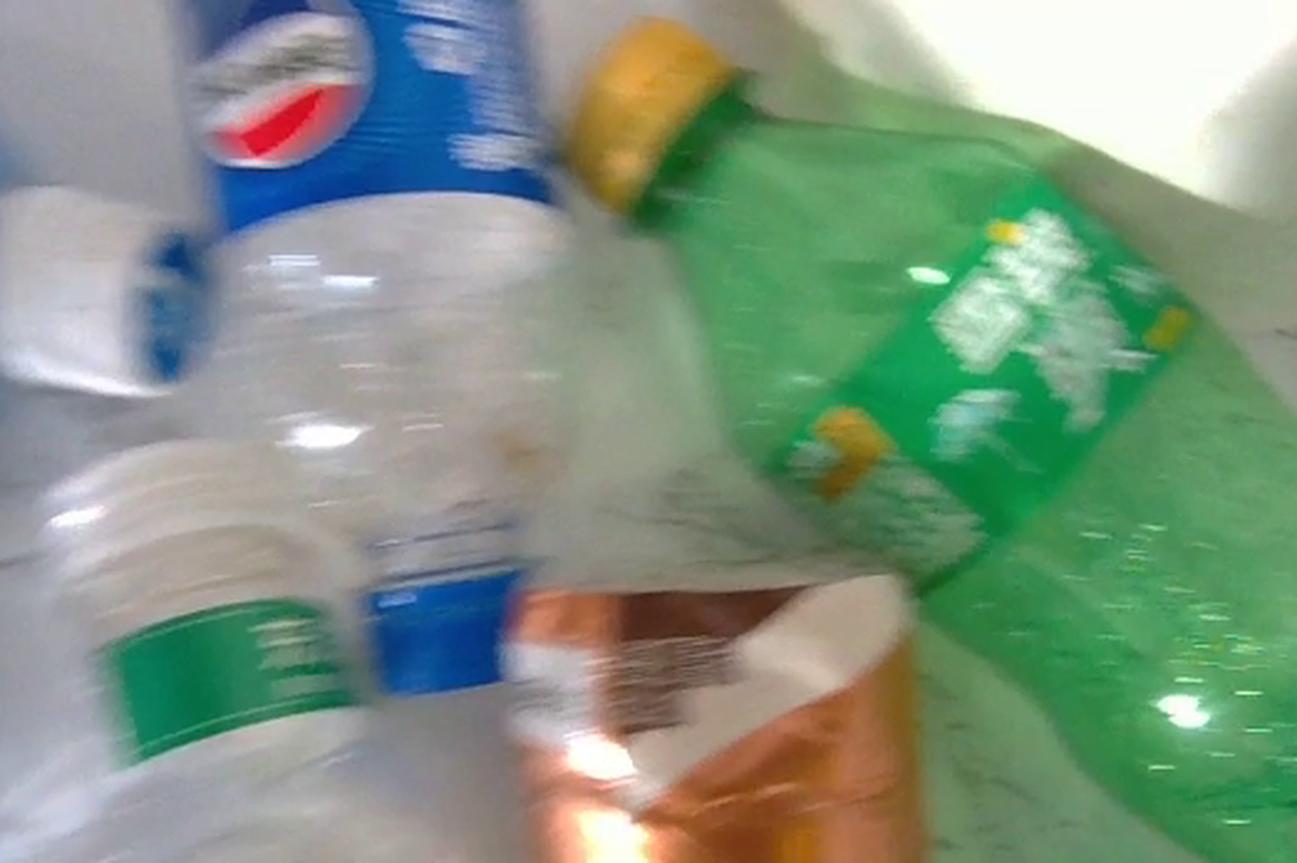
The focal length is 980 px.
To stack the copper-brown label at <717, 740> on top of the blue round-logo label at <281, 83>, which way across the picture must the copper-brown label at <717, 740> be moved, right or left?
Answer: left
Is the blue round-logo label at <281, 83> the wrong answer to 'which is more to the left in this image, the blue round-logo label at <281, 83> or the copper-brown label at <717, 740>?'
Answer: no
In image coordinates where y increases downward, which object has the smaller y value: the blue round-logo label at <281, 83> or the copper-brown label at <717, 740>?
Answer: the blue round-logo label
